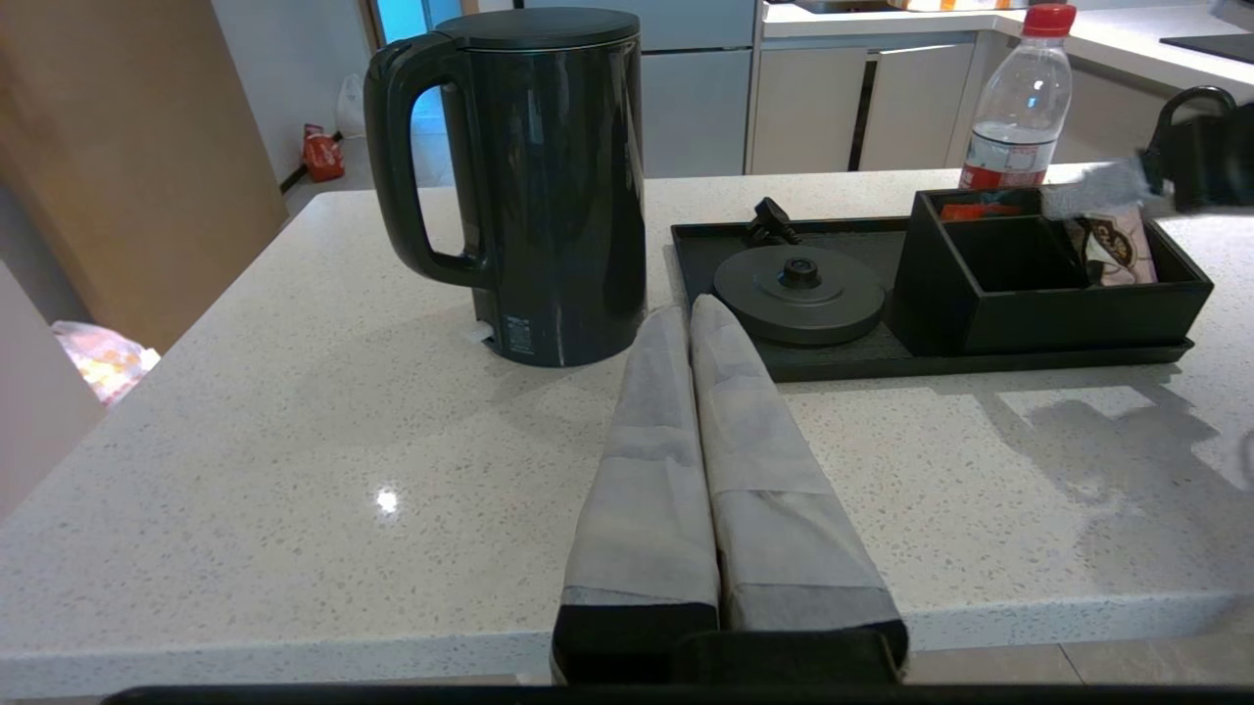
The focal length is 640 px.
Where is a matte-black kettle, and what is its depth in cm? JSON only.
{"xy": [533, 70], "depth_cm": 36.0}
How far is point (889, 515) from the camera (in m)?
0.36
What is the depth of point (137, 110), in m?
1.91
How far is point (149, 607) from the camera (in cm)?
32.8
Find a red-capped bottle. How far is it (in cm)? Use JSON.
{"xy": [1025, 99], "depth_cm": 49.4}
